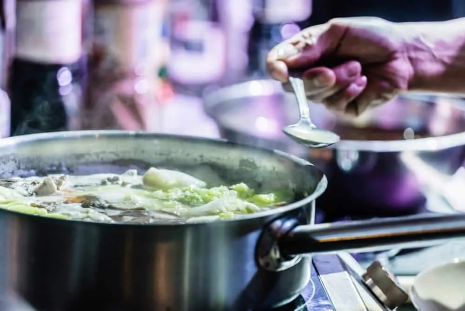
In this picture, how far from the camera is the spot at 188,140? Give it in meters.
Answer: Roughly 0.85 meters.
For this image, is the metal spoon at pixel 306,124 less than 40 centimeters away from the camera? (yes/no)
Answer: No.
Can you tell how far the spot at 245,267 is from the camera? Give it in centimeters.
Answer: Close to 67 centimeters.
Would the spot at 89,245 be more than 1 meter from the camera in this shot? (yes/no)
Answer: No.
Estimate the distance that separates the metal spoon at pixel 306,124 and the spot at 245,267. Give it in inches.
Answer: Approximately 11 inches.
